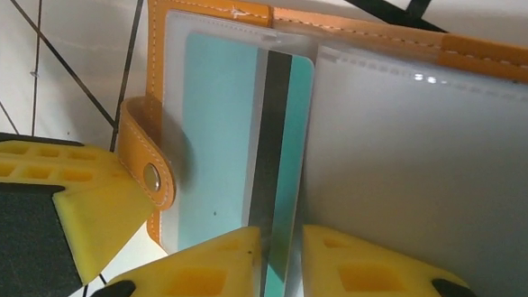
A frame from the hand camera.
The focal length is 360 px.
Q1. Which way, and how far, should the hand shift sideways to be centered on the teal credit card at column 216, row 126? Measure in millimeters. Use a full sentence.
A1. The lateral offset of the teal credit card at column 216, row 126 from the gripper fingertips is 19 millimeters left.

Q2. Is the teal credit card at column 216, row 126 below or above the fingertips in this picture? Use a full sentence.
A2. In the picture, the teal credit card at column 216, row 126 is above the fingertips.

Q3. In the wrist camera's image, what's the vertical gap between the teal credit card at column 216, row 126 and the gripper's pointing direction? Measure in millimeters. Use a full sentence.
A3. Seen from the wrist camera, the teal credit card at column 216, row 126 sits off the gripper axis vertically, at 21 millimeters up.

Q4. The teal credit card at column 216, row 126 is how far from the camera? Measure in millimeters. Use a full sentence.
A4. The teal credit card at column 216, row 126 sits 107 millimeters from the camera.

